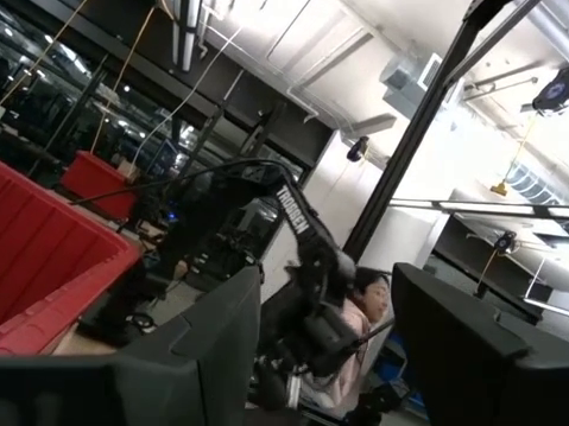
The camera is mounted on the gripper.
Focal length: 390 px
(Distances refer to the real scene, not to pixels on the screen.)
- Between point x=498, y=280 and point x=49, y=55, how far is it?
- ~262.9in
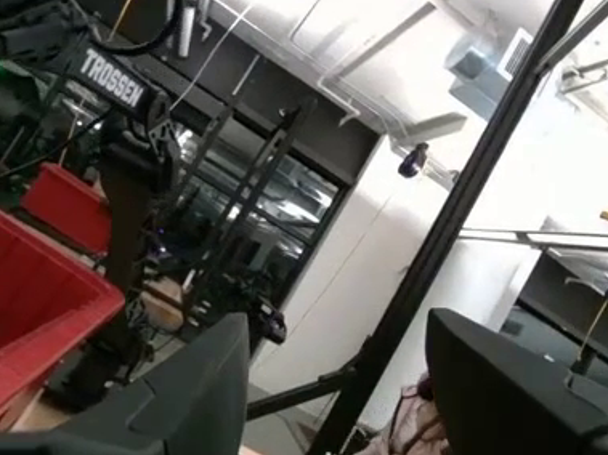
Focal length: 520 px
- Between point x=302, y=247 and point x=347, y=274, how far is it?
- ~21.8in
